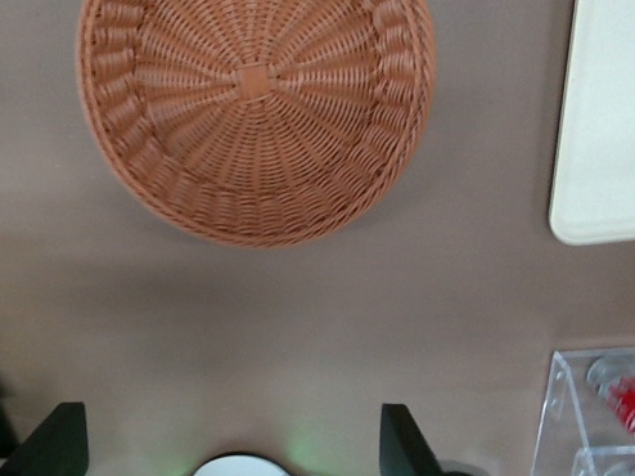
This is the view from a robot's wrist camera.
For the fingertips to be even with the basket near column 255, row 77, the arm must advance 31.3 centimetres.
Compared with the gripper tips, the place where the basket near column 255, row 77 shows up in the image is higher.
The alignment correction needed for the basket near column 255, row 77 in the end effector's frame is 0.4 centimetres left and 15.8 centimetres up.
